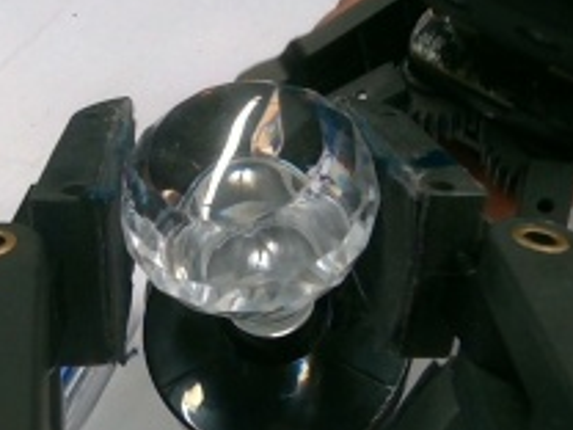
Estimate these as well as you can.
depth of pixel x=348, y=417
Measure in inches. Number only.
4.0

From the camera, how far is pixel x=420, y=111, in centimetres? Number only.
16.2

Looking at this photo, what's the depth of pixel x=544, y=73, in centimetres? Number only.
15.3

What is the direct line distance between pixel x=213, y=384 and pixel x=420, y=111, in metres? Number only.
0.094

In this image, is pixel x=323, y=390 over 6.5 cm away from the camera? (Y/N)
Y.

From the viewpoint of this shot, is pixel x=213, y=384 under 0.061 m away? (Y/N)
N.

